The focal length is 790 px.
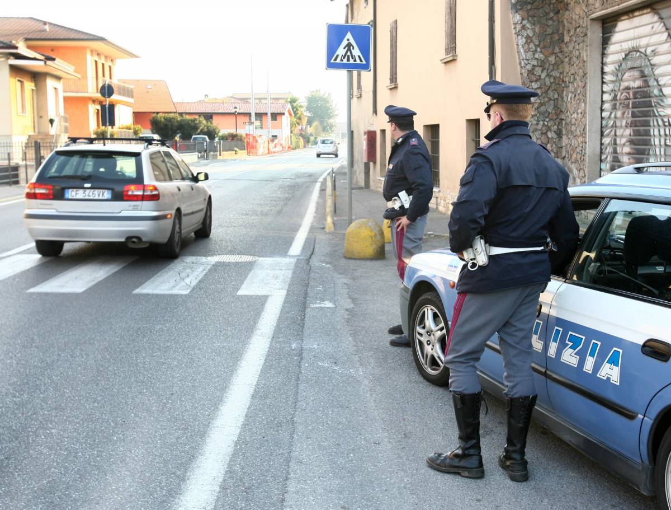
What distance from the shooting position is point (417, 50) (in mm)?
19094

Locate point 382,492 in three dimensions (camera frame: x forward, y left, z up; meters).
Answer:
(3.69, -0.22, -1.11)

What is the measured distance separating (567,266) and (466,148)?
11.8 meters

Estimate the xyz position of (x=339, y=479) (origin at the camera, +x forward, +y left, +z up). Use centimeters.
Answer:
(383, -2, -109)

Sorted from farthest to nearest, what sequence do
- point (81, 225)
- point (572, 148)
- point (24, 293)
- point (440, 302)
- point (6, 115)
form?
point (6, 115), point (572, 148), point (81, 225), point (24, 293), point (440, 302)

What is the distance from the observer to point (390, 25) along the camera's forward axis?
22.1m

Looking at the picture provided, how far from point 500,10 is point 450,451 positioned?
10.3m

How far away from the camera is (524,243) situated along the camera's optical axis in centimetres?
379

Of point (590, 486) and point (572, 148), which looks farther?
point (572, 148)

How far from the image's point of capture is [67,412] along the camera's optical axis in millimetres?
4727

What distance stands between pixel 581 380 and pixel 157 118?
68.4 m

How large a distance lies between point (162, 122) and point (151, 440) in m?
67.3

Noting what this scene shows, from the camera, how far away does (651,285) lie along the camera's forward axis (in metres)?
3.37

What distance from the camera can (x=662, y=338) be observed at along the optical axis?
3.07 m

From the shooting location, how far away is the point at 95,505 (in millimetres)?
3508

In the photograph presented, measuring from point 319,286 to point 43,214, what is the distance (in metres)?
3.68

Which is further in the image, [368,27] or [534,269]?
[368,27]

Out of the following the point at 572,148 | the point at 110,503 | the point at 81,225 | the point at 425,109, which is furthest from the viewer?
the point at 425,109

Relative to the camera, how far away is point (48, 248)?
410 inches

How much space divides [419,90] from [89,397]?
15.4 meters

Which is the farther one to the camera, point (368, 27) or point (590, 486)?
point (368, 27)

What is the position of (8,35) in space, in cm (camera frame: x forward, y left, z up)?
(5444, 2263, 1515)

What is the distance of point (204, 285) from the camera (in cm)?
881
